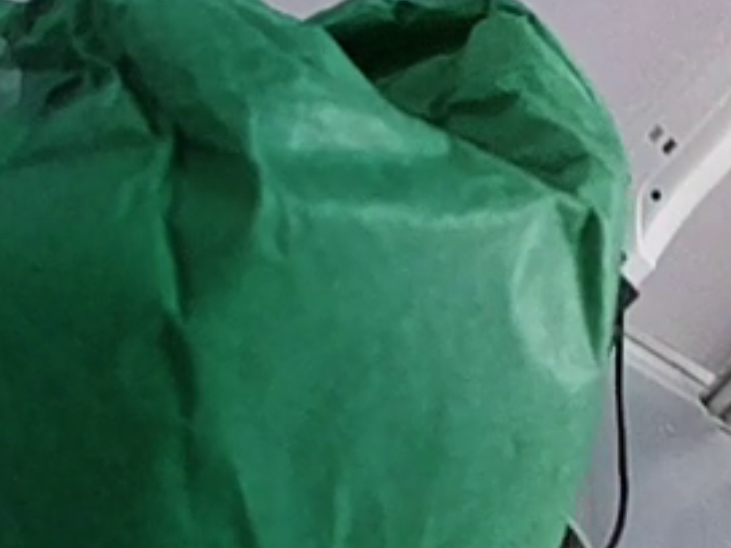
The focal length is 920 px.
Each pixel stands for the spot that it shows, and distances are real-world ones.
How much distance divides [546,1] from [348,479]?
2.044ft

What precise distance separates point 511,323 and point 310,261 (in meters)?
0.013

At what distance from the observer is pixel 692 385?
761mm

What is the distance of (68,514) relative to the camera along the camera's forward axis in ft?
0.153

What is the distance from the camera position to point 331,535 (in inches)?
1.91

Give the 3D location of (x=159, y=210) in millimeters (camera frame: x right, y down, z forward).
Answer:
(-10, -3, 45)

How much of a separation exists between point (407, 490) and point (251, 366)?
0.038 feet

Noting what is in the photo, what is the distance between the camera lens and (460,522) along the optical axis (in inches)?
2.03

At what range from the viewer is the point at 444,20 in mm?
72

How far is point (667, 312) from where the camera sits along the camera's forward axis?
2.450 ft

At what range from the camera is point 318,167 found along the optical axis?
48mm

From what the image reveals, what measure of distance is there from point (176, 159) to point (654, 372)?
74.9cm

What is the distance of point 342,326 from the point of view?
47 millimetres

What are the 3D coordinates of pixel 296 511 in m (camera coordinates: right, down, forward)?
(-0.003, 0.013, 0.048)

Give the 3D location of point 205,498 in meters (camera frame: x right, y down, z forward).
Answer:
(-0.008, 0.012, 0.046)

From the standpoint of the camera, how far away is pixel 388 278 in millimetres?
48
